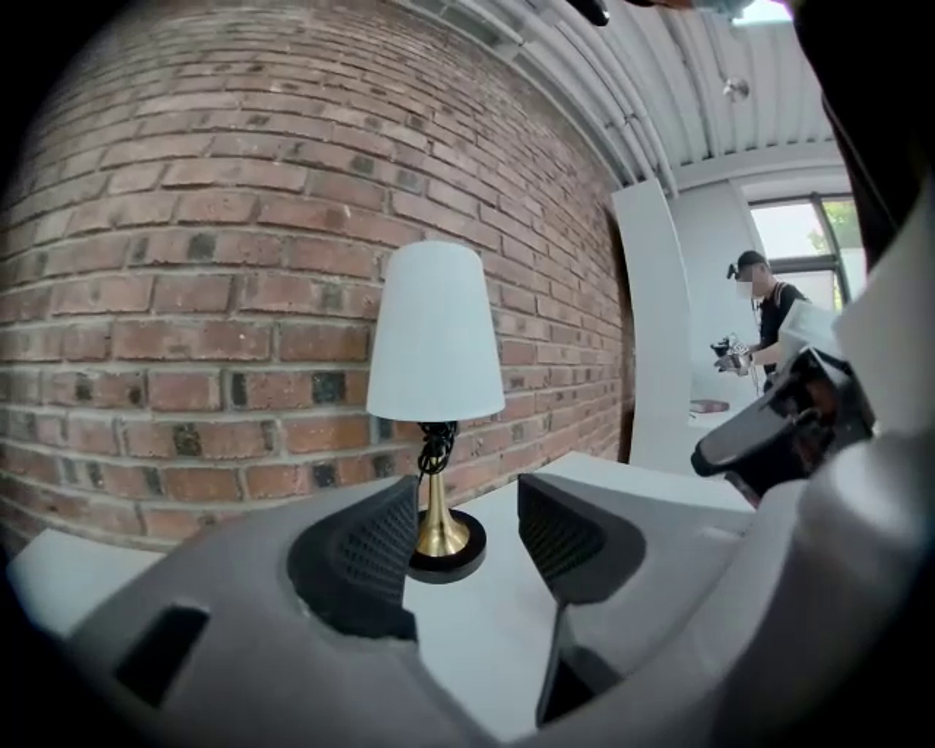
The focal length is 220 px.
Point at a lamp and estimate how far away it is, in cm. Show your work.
Pixel: (433, 351)
Edge pixels: (367, 404), (484, 416)
Apparent span = sqrt((484 - 367)**2 + (416 - 404)**2) = 118 px
Actual span ~ 11.4 cm
Distance from the camera = focal length * actual span / apparent span = 220 * 11.4 / 118 = 21.3 cm
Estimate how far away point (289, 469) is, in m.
0.224
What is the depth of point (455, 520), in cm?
28.8
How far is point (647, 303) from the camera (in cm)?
82.3
